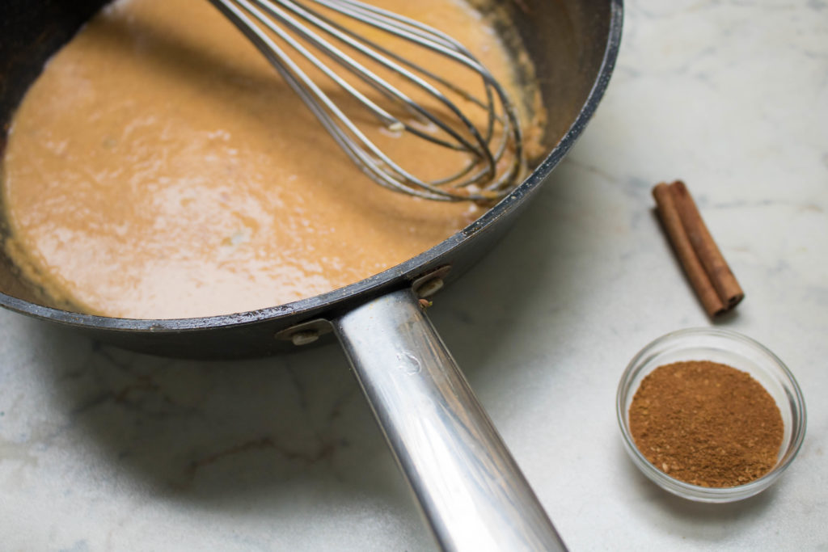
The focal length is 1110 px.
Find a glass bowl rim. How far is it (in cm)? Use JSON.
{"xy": [698, 488], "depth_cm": 44.0}
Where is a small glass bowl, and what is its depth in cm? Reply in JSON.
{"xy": [739, 360], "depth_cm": 48.2}
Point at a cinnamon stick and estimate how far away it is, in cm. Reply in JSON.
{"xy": [697, 250], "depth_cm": 50.0}
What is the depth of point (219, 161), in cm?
52.3
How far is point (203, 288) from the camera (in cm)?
48.9
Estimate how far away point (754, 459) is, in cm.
45.0
